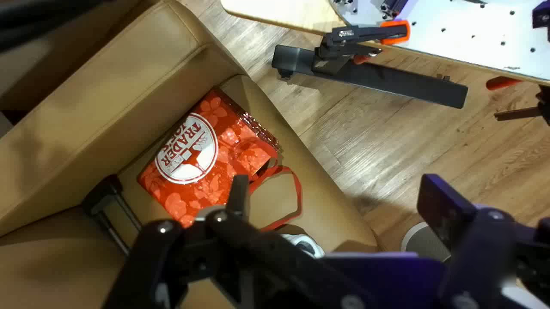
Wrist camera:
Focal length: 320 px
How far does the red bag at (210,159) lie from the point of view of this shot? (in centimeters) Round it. ~71 cm.
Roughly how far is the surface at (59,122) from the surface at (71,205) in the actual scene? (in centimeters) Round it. ~35 cm.
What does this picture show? A red Trader Joe's bag lies on a tan padded seat beside a wood-look floor, with black gripper parts along the bottom and a clamp on a table edge at the top.
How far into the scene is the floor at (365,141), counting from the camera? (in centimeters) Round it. ~121 cm.
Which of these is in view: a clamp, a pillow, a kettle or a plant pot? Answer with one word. Clamp
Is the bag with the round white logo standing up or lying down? Lying down
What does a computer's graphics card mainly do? It mainly produces the images that are shown on the screen.
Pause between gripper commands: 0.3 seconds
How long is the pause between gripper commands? The pause between gripper commands is 0.3 seconds.
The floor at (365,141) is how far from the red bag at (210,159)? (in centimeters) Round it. ~71 cm.
